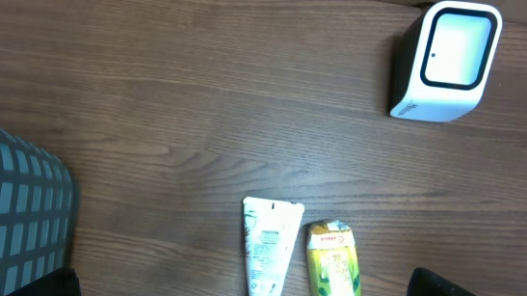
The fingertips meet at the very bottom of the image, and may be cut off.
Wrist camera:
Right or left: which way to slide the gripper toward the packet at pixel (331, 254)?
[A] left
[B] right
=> B
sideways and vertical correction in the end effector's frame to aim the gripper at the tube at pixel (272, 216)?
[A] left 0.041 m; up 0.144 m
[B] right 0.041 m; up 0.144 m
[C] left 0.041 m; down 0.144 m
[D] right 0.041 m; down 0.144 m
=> D
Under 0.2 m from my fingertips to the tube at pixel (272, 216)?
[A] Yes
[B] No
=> B
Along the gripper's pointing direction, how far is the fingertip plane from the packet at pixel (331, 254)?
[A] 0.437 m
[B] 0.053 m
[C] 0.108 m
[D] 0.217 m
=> D
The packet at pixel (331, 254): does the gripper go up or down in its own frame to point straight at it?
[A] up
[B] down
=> B
